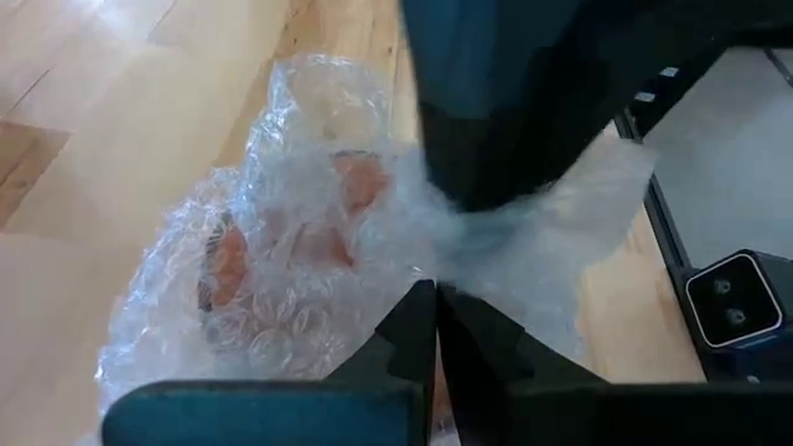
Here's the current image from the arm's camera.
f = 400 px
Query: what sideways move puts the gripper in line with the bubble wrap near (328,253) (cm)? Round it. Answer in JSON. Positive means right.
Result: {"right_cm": -3}
